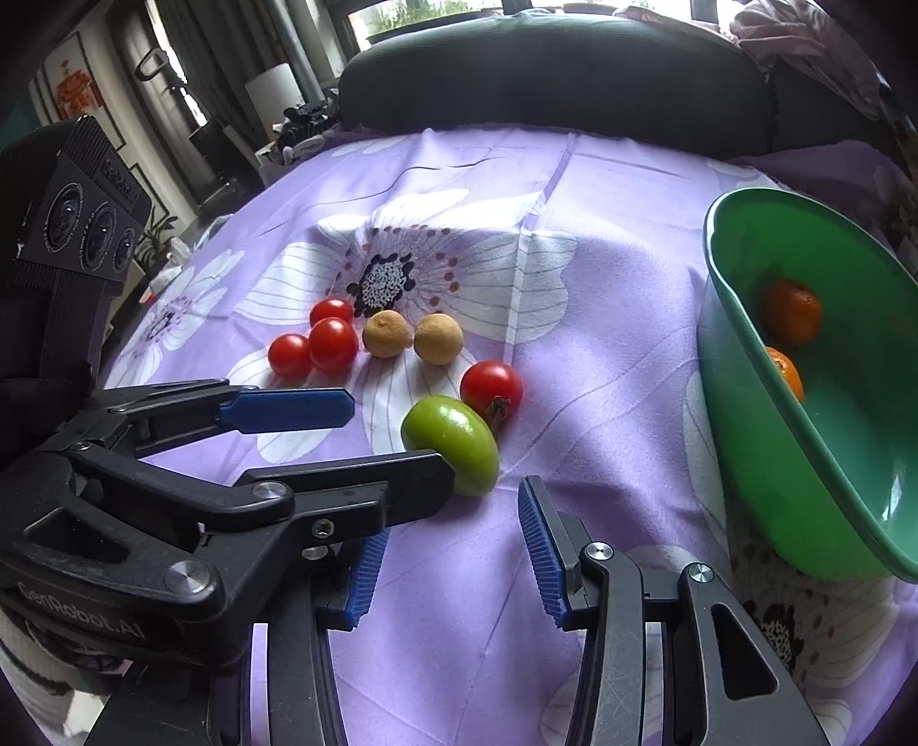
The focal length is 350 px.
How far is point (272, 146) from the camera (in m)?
0.599
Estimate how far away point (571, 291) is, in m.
0.168
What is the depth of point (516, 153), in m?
0.318
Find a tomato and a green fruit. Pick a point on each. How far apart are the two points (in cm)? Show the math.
Tomato: at (333, 338), depth ≈ 18.1 cm
Green fruit: at (441, 423), depth ≈ 13.2 cm
Offset across the image ≈ 7.4 cm
Depth offset = 18.1 - 13.2 = 4.9 cm
Distance = sqrt(offset across the image^2 + depth offset^2) = sqrt(7.4^2 + 4.9^2) = 8.9 cm
